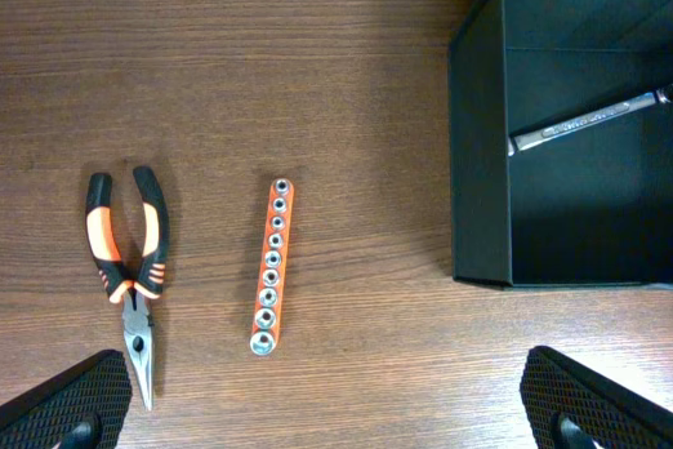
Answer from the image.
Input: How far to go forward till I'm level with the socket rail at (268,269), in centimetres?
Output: 17.0
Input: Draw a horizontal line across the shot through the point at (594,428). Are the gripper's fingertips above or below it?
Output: above
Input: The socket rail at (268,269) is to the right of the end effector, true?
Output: nope
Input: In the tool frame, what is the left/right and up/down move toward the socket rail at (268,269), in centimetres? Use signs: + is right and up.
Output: [-4.0, -8.1]
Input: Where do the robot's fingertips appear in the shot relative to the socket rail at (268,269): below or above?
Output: below
